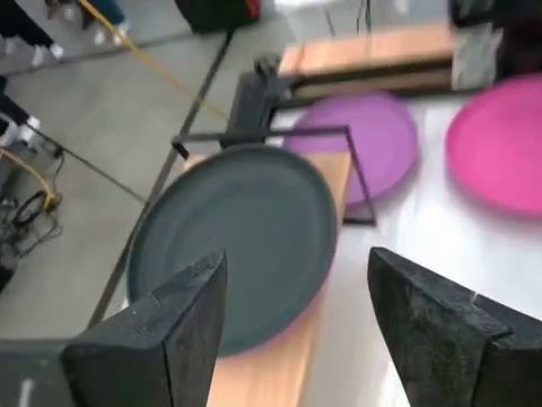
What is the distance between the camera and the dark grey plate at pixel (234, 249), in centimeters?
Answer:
Around 31.1 centimeters.
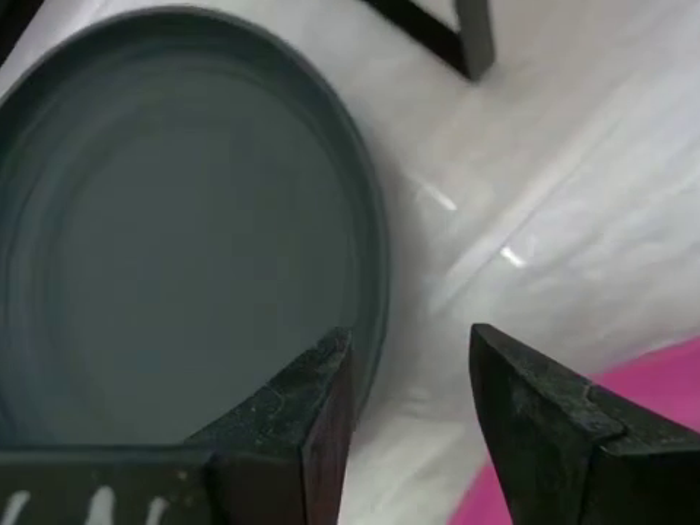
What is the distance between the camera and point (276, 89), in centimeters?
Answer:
Around 19.1 centimeters.
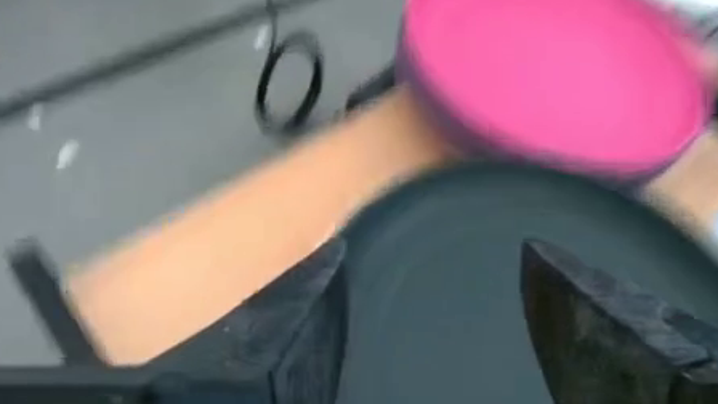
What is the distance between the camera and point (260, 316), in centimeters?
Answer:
Around 7.3 centimeters.
